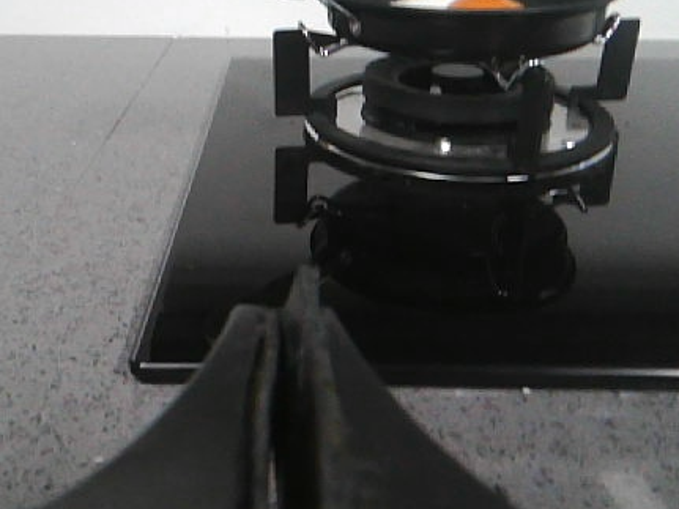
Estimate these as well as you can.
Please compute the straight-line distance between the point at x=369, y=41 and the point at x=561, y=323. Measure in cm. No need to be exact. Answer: 18 cm
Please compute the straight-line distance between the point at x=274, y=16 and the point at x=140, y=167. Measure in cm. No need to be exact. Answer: 34 cm
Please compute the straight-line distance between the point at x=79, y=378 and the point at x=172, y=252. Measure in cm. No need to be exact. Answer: 9 cm
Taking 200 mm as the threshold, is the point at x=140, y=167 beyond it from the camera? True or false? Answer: true
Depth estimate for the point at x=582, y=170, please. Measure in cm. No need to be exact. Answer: 41 cm
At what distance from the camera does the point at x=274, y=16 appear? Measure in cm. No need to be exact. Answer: 70 cm
